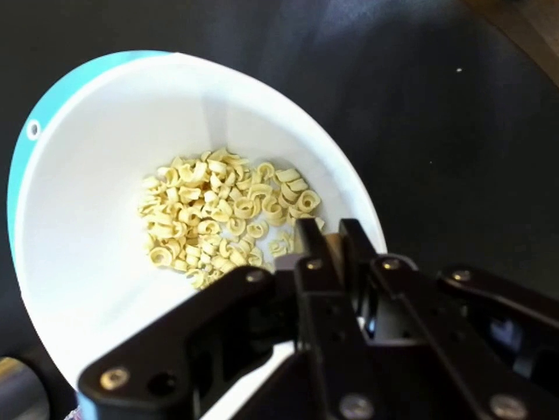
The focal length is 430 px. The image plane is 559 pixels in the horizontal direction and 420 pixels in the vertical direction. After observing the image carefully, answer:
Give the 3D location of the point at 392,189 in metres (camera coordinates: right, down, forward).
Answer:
(0.105, -0.019, 0.406)

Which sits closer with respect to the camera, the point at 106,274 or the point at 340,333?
the point at 340,333

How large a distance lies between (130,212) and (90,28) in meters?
0.239

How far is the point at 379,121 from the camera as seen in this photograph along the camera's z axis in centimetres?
40.5

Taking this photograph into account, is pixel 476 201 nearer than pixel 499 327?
No

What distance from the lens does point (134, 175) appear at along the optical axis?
388mm

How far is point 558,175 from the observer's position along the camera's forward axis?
0.367m

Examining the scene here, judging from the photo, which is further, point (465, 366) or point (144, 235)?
point (144, 235)

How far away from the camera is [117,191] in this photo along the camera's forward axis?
385mm

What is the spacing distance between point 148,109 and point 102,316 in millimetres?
187

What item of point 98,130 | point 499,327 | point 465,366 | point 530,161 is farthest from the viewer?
point 530,161

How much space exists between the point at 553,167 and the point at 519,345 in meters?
0.313

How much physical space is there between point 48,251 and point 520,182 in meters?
0.403

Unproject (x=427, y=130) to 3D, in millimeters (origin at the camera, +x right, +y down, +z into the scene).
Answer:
(133, -71, 394)

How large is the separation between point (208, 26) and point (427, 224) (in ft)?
0.970

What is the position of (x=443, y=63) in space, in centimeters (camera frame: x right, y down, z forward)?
(14.3, -12.8, 38.4)

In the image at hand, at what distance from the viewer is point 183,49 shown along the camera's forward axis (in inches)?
17.90

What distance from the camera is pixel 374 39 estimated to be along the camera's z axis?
15.68 inches

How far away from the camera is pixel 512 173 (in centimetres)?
37.7

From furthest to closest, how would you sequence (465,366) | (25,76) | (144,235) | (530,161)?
(25,76) > (144,235) > (530,161) > (465,366)

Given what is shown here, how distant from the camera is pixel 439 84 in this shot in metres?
0.387

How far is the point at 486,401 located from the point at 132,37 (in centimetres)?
49.8

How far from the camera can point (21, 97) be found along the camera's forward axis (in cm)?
52.3
